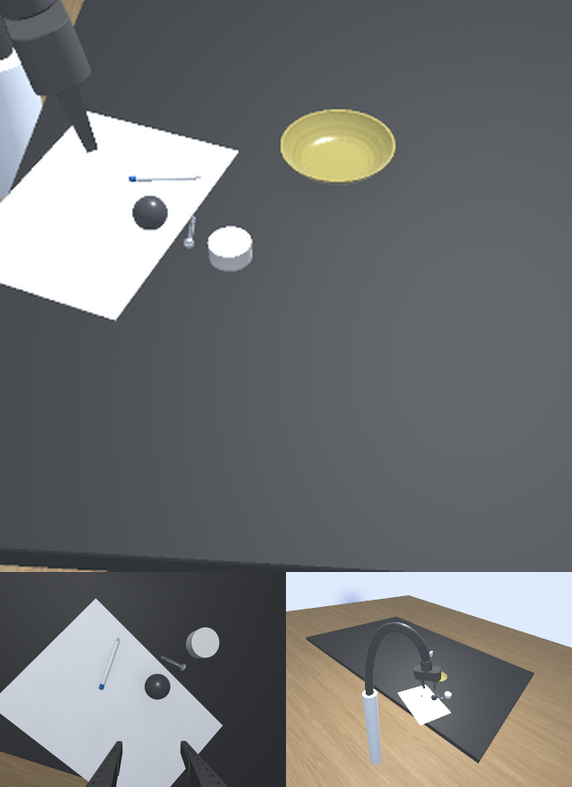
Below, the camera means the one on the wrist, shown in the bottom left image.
<question>What's the camera's distance to the bolt at pixel (174, 663)?</question>
<answer>Roughly 29.7 cm from the viewpoint.</answer>
<question>10 cm: is the ball at pixel (157, 686) farther than that from the camera?</question>
<answer>yes</answer>
<question>What is the depth value of the point at (169, 581)?</question>
<answer>29.6 cm or so.</answer>
<question>How much distance separates the camera from the cylinder at pixel (202, 643)?</question>
<answer>I'd say 28.9 cm.</answer>
<question>What's the distance between the cylinder at pixel (202, 643) and the pen at pixel (109, 664)?</question>
<answer>Roughly 15.1 cm in a straight line.</answer>
<question>Could you estimate how far the pen at pixel (109, 664) is from the camera?</question>
<answer>It's roughly 27.9 cm from the lens.</answer>
